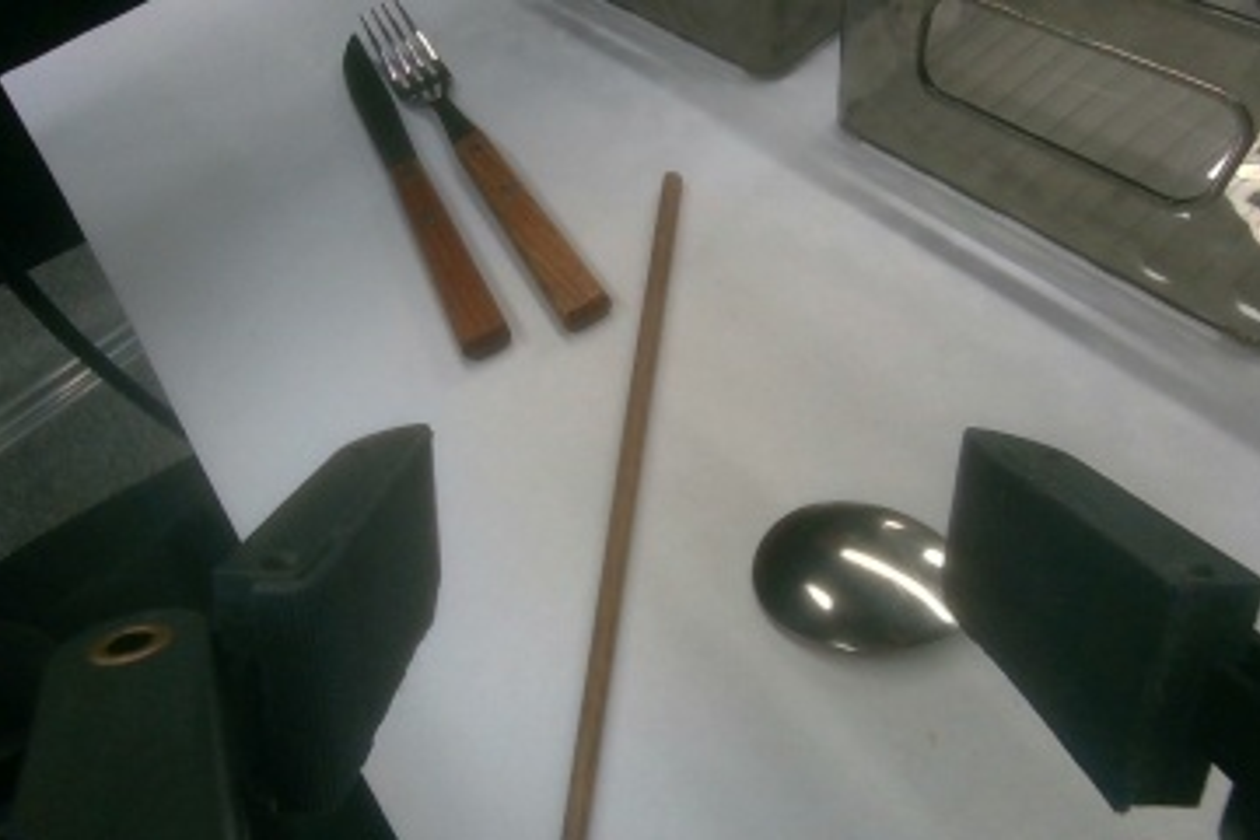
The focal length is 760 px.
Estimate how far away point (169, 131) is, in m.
0.337
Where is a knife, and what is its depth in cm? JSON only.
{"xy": [477, 320], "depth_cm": 23.7}
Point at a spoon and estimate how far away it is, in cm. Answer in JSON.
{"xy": [848, 568], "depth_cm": 18.4}
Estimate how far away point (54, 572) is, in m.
0.304
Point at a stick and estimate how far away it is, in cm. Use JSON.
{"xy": [652, 323], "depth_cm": 23.4}
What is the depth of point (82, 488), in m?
1.080
